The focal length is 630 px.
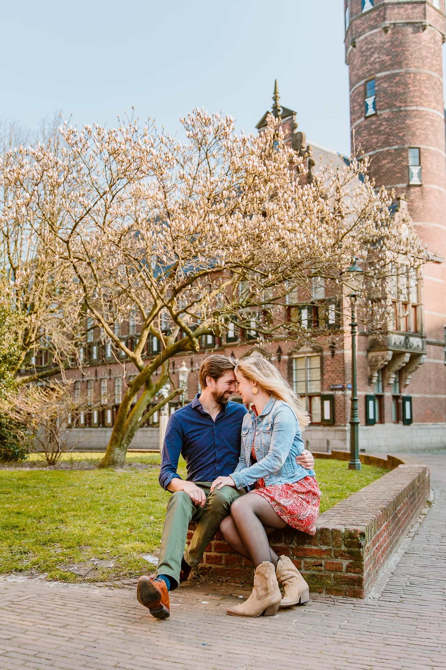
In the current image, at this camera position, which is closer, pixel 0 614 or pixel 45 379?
pixel 0 614

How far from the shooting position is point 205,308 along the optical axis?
13.9 metres

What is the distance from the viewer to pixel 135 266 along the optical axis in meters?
12.2

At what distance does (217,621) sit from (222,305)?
11746mm

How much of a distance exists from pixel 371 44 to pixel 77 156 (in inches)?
789

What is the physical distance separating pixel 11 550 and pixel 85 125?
877 cm

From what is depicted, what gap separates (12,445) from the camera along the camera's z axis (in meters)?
16.6

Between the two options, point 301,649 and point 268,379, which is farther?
point 268,379

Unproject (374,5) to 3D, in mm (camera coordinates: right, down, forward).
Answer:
(6583, -14307, 27670)

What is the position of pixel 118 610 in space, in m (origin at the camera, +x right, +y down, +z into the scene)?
(-0.66, 1.74, 3.98)

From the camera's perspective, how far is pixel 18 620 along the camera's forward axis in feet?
12.3

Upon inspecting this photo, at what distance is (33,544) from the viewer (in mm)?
5760

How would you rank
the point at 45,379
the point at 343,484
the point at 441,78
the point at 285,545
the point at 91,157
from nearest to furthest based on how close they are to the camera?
the point at 285,545 → the point at 343,484 → the point at 91,157 → the point at 441,78 → the point at 45,379

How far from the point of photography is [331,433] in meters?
23.1

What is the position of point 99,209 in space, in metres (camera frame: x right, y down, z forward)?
(-2.65, -2.69, 13.64)

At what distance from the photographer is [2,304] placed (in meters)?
16.2

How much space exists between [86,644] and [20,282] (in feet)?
45.6

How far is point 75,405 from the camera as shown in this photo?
49.7 feet

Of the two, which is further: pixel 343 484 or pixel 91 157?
pixel 91 157

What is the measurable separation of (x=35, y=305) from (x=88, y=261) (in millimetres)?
5107

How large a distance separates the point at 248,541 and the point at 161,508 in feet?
13.2

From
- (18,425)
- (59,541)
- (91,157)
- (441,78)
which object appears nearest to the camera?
(59,541)

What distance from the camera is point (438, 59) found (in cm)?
2764
